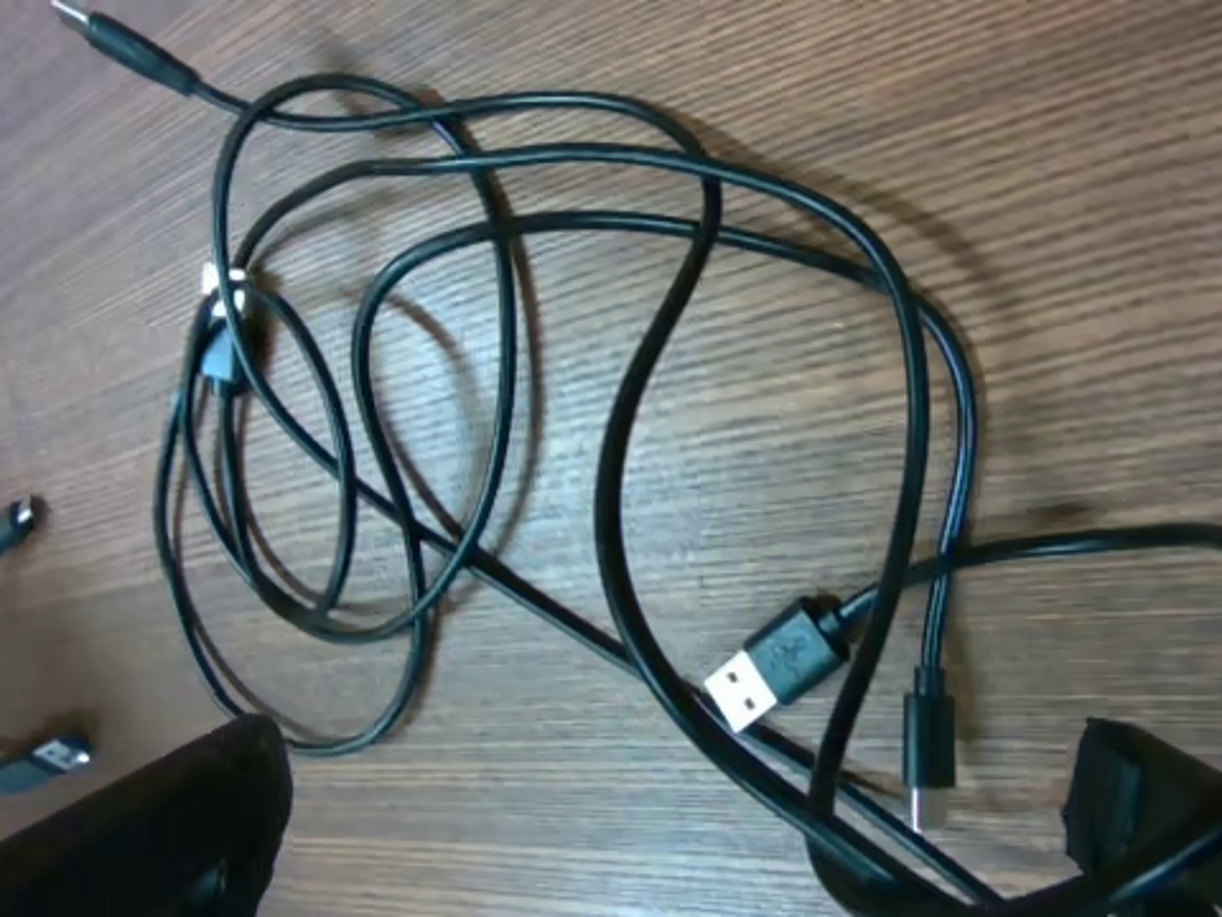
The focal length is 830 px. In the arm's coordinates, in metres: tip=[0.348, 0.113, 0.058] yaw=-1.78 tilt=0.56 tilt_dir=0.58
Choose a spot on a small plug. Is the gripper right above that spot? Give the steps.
Small plug: at (930, 704)
Where the gripper would land: (833, 629)
Gap right in the picture: about 0.018 m
Gap up in the picture: about -0.012 m
Picture right, in the arm's axes = (cos(yaw), sin(yaw)) = (cos(-1.78), sin(-1.78)) = (-0.208, -0.978)
Picture up, in the arm's axes = (-sin(yaw), cos(yaw)) = (0.978, -0.208)
Move = gap right * picture right + gap up * picture up = 0.018 * (-0.208, -0.978) + (-0.012) * (0.978, -0.208) = (-0.015, -0.015) m
Target = tip + move = (0.348, 0.113) + (-0.015, -0.015) = (0.333, 0.098) m
Length of the move = sqrt((-0.015)^2 + (-0.015)^2) = 0.021 m
Lined up (within 0.02 m)? 0.021 >= 0.02, so no
